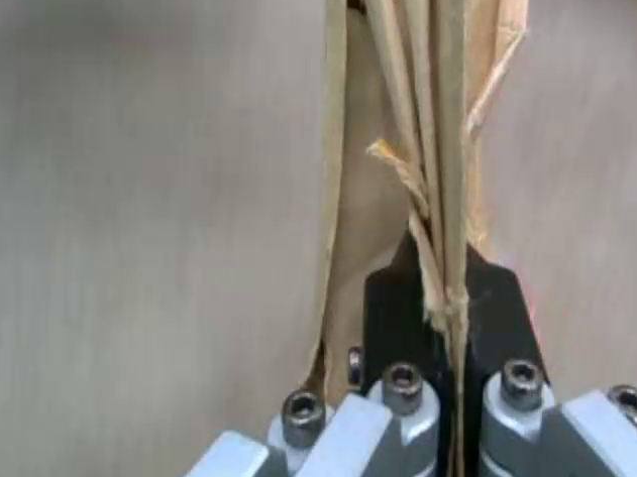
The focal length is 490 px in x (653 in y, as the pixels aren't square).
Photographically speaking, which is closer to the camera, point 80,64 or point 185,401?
point 185,401

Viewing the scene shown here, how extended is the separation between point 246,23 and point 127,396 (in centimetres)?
24.1

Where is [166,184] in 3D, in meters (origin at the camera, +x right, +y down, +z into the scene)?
(-0.096, -0.026, 0.333)

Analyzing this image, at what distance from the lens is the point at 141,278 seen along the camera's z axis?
302 mm

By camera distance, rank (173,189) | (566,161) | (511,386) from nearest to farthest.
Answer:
(511,386)
(173,189)
(566,161)

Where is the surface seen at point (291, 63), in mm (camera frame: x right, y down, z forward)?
(-20, -105, 402)

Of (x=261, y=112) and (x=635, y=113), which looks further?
(x=635, y=113)

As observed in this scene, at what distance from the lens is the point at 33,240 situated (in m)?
0.303

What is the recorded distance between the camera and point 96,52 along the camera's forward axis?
37.1 centimetres

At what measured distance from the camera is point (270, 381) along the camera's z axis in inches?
11.30

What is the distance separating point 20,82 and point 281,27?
18.4cm

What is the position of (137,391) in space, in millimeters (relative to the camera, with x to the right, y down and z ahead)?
(-95, 62, 275)

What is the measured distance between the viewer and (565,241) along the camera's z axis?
374mm

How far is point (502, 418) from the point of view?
0.086 meters

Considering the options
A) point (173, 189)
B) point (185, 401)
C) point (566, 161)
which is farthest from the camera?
point (566, 161)

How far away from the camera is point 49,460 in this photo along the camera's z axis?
255 mm

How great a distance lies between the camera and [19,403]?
26.4cm

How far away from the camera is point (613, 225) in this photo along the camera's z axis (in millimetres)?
390

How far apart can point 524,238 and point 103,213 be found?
0.296 m

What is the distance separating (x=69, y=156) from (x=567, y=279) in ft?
1.160

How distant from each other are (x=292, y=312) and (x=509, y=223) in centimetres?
18.3

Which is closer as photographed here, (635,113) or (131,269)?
(131,269)

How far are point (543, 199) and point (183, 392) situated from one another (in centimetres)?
29.8
